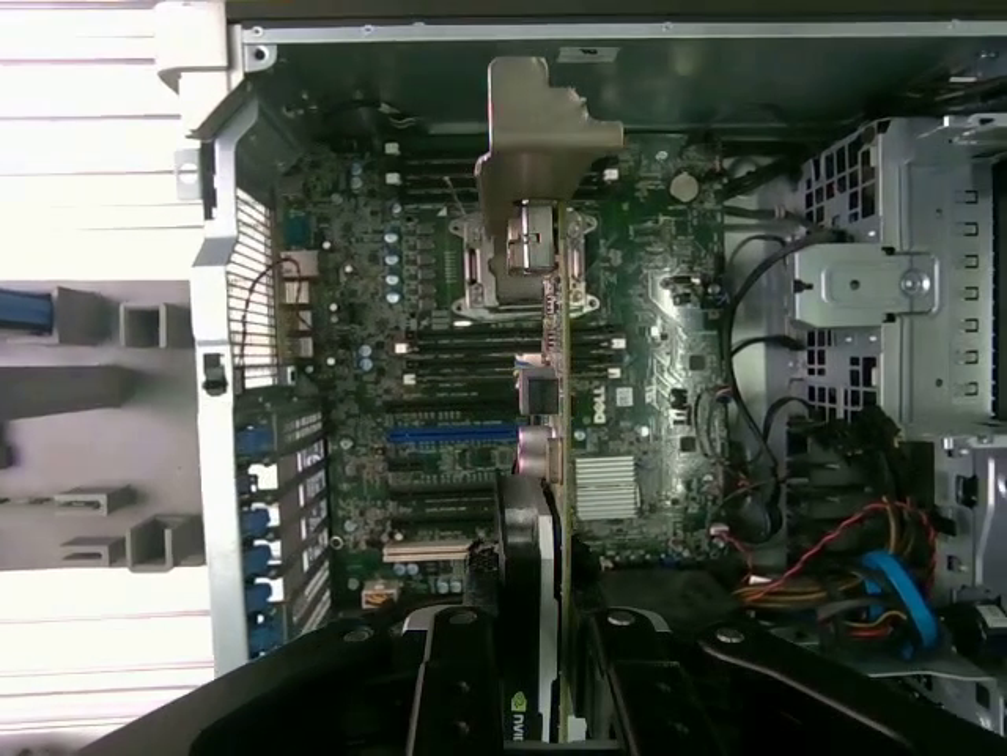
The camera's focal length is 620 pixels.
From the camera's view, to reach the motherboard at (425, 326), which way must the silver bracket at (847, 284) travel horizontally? left
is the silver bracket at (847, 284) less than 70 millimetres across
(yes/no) yes
